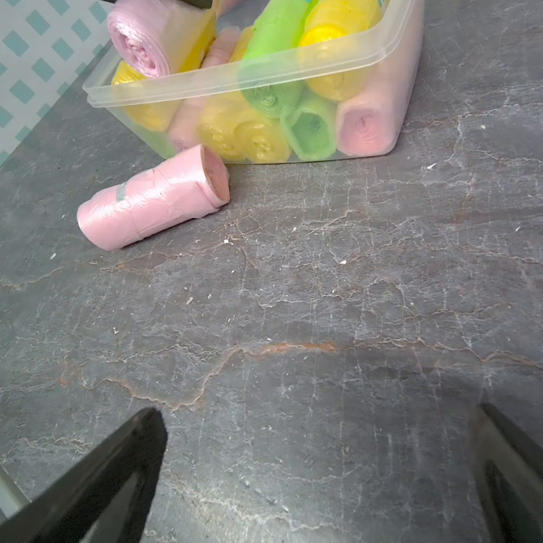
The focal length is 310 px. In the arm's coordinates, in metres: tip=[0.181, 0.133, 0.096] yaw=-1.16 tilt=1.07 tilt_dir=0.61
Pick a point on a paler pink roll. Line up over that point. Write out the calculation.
Paler pink roll: at (181, 132)
Spot straight below the gripper: (372, 449)
Offset right in the image ≈ -0.148 m
Offset up in the image ≈ 0.242 m
Image right, in the arm's axes = (cos(yaw), sin(yaw)) = (cos(-1.16), sin(-1.16)) = (0.399, -0.917)
Image up, in the arm's axes = (-sin(yaw), cos(yaw)) = (0.917, 0.399)
Move = offset right · image right + offset up · image up = -0.148 · (0.399, -0.917) + 0.242 · (0.917, 0.399) = (0.163, 0.232) m
New position = tip + move = (0.181, 0.133) + (0.163, 0.232) = (0.344, 0.365) m
Distance to move = √(0.163² + 0.232²) = 0.284 m
Already lined up (within 0.02 m)? 0.284 ≥ 0.02, so no
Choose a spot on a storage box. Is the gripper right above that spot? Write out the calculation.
Storage box: at (371, 58)
Spot straight below the gripper: (372, 449)
Offset right in the image ≈ 0.035 m
Offset up in the image ≈ 0.176 m
Image right, in the arm's axes = (cos(yaw), sin(yaw)) = (cos(-1.16), sin(-1.16)) = (0.399, -0.917)
Image up, in the arm's axes = (-sin(yaw), cos(yaw)) = (0.917, 0.399)
Move = offset right · image right + offset up · image up = 0.035 · (0.399, -0.917) + 0.176 · (0.917, 0.399) = (0.175, 0.038) m
New position = tip + move = (0.181, 0.133) + (0.175, 0.038) = (0.356, 0.171) m
Distance to move = √(0.175² + 0.038²) = 0.179 m
Lined up (within 0.02 m)? 0.179 ≥ 0.02, so no
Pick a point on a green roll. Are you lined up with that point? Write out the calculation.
Green roll: at (308, 120)
Spot straight below the gripper: (372, 449)
Offset right in the image ≈ -0.020 m
Offset up in the image ≈ 0.200 m
Image right, in the arm's axes = (cos(yaw), sin(yaw)) = (cos(-1.16), sin(-1.16)) = (0.399, -0.917)
Image up, in the arm's axes = (-sin(yaw), cos(yaw)) = (0.917, 0.399)
Move = offset right · image right + offset up · image up = -0.020 · (0.399, -0.917) + 0.200 · (0.917, 0.399) = (0.175, 0.098) m
New position = tip + move = (0.181, 0.133) + (0.175, 0.098) = (0.356, 0.231) m
Distance to move = √(0.175² + 0.098²) = 0.201 m
Lined up (within 0.02 m)? 0.201 ≥ 0.02, so no
